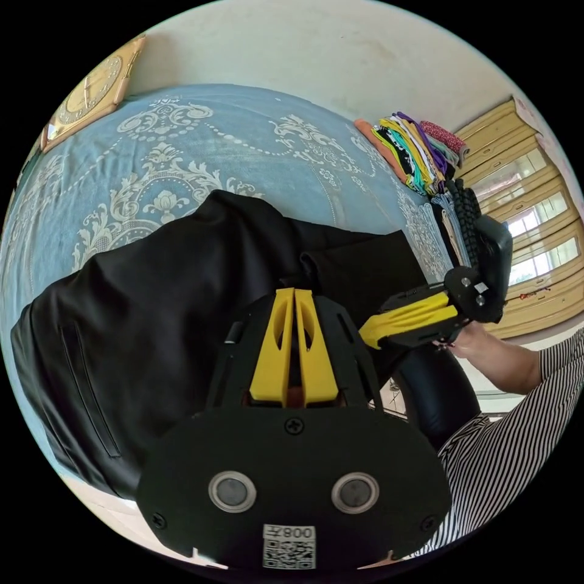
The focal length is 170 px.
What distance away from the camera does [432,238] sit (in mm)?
586

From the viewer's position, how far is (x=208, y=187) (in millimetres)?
207

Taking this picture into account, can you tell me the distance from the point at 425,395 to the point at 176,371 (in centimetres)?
49.1

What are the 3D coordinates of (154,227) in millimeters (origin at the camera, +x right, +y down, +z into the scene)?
(-178, -89, 163)

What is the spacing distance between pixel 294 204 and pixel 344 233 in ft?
0.320

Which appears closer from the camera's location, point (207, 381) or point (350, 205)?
point (207, 381)

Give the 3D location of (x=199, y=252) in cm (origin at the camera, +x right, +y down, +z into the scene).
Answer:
(-9.4, -4.5, 14.9)

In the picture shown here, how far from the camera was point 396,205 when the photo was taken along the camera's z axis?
1.542 feet

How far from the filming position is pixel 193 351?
0.474 feet

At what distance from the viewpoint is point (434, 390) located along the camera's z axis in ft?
0.949

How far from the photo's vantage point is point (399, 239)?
1.095 ft

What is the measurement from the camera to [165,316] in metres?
0.136

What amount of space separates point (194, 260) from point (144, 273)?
0.172 feet

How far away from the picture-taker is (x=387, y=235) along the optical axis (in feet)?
1.050

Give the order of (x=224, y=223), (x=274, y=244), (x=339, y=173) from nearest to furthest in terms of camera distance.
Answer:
(x=224, y=223), (x=274, y=244), (x=339, y=173)

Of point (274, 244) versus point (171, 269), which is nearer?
point (171, 269)

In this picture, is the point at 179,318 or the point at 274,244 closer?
the point at 179,318

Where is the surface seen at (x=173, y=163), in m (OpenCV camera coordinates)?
(-0.199, -0.219, 0.184)

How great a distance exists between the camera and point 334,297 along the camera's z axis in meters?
0.217

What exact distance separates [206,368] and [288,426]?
0.440 ft

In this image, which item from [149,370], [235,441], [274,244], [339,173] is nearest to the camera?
[235,441]

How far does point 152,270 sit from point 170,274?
0.018 meters

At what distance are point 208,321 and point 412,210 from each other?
784 millimetres
